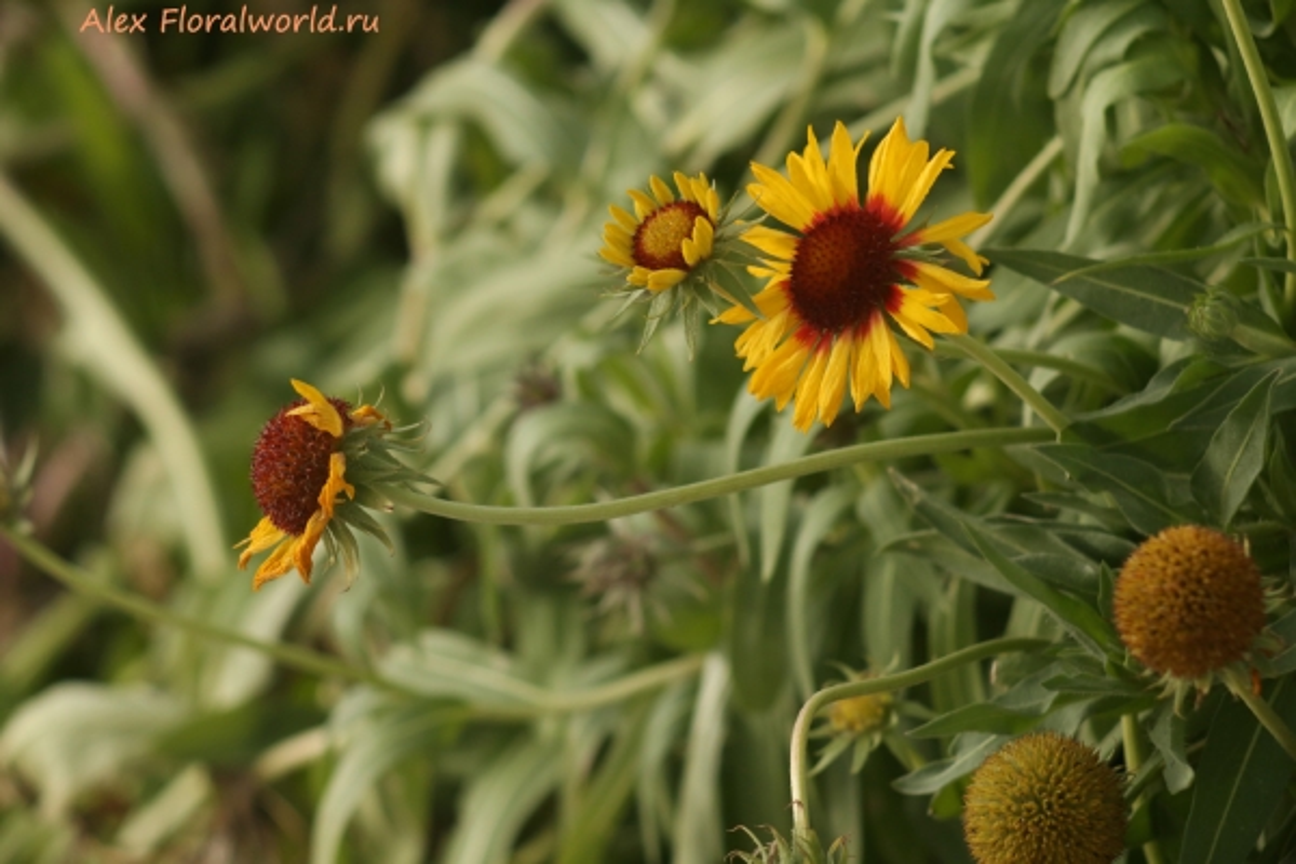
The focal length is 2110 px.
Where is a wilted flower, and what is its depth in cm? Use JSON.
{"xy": [318, 482], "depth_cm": 41.5}
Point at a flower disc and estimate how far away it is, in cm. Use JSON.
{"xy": [1189, 603], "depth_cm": 38.2}
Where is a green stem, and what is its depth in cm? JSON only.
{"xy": [731, 480], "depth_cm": 41.2}
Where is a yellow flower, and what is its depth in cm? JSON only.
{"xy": [849, 275], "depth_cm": 40.7}
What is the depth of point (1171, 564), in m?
0.386
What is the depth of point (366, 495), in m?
0.417
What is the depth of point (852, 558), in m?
0.577
